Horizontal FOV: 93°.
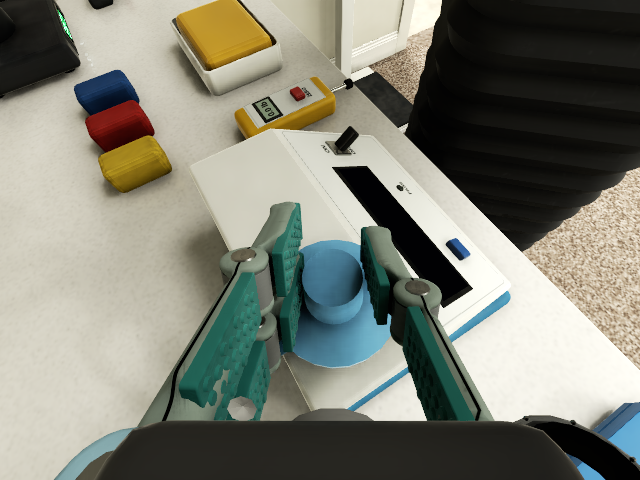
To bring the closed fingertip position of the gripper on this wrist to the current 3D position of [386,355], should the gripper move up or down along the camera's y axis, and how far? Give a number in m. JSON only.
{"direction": "down", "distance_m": 0.060}

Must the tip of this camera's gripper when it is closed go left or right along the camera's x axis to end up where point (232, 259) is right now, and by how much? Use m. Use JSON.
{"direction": "left", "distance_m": 0.031}

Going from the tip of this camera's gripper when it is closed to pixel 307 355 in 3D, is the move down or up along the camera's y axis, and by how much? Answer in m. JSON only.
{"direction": "down", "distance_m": 0.046}

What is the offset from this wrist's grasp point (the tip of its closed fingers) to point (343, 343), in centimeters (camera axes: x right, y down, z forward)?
(0.6, 4.0, 1.5)

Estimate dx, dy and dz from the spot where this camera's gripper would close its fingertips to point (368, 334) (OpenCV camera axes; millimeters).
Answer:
(18, 36, 16)

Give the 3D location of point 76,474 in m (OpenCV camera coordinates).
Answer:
(-0.032, 0.031, 0.041)

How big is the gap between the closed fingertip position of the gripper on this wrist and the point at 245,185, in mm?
140

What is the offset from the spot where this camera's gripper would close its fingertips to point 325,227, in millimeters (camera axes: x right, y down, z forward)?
(-1, -19, 92)

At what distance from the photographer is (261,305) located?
95 mm

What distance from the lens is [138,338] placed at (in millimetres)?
303

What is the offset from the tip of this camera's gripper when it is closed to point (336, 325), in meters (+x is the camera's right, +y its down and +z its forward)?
(0.003, 0.032, 0.016)

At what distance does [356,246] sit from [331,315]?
5.0 centimetres

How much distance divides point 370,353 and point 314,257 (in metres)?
0.056

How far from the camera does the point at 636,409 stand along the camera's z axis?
0.773 feet

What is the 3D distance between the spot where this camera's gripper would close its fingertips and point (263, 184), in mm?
134

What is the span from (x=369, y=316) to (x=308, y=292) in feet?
0.134

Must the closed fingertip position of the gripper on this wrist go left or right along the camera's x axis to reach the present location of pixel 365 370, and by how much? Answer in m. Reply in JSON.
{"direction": "right", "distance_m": 0.022}

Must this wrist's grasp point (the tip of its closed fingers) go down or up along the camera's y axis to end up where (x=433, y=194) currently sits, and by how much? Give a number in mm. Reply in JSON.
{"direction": "up", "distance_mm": 64}

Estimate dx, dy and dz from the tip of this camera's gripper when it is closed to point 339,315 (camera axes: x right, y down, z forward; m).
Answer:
(0.003, 0.024, 0.004)

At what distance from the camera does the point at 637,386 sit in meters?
0.266
